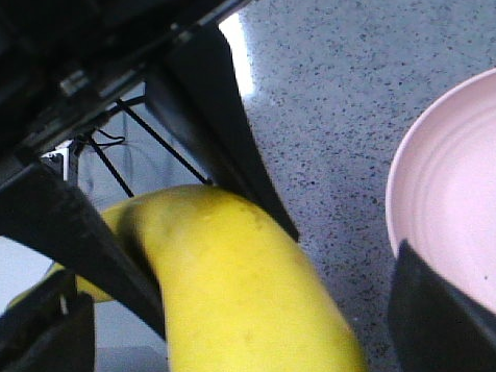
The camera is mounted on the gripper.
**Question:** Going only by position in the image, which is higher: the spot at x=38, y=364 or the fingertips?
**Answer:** the fingertips

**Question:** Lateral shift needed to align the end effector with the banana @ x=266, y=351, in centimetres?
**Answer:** right by 0.4 centimetres

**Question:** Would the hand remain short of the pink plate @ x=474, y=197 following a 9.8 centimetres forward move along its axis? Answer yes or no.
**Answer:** yes

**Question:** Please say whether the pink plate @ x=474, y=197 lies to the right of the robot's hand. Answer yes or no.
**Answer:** yes

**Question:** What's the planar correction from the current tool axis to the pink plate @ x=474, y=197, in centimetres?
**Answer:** right by 14.1 centimetres / down by 5.5 centimetres

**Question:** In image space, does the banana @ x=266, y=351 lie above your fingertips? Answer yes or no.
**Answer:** no

